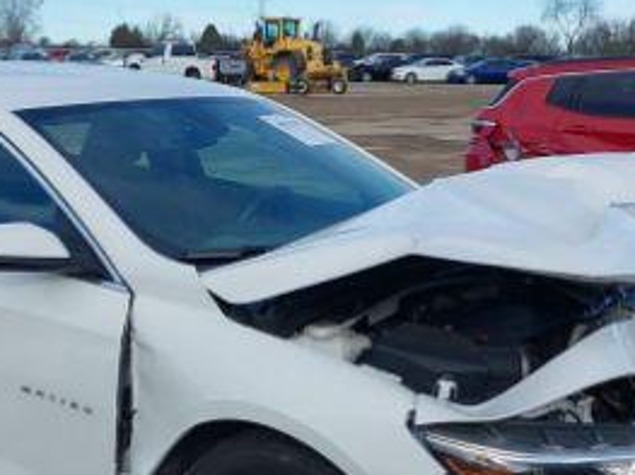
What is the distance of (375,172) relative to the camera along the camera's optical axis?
4.43 meters

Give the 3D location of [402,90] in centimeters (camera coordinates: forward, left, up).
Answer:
(5039, -352, 620)

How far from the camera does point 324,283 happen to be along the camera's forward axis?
10.0 ft

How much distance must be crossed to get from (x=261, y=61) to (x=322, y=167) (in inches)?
1520

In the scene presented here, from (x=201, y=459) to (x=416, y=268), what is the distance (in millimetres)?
791

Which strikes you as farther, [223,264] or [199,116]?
[199,116]

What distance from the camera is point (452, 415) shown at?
2736 mm

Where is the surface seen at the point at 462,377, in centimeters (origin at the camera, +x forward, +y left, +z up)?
(292, -36, -35)

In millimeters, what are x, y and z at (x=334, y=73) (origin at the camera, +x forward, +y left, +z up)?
(43225, -566, 5963)

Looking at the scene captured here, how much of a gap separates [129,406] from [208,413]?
0.93 ft

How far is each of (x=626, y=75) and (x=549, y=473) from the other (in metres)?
7.55

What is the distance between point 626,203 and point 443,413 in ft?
5.37

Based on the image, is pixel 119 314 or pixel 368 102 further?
pixel 368 102

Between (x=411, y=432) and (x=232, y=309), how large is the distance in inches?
24.7

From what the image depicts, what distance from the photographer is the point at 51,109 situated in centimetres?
373

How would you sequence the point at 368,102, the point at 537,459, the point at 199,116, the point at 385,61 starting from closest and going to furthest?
the point at 537,459 → the point at 199,116 → the point at 368,102 → the point at 385,61

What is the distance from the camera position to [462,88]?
54760 mm

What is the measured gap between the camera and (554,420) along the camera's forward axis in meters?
2.96

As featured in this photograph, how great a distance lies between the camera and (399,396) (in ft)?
9.13

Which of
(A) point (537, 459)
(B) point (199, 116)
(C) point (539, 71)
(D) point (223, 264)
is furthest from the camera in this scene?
(C) point (539, 71)

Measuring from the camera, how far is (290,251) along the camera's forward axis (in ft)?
10.3

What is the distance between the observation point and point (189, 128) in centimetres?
401
